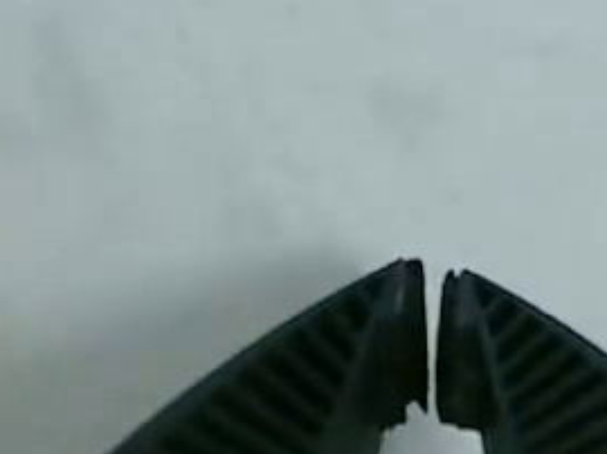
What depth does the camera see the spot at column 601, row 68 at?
approximately 15 cm
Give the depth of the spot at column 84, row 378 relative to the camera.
approximately 14 cm
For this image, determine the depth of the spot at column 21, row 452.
approximately 15 cm
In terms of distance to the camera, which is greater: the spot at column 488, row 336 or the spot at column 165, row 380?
the spot at column 165, row 380
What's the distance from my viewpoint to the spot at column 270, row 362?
approximately 11 cm
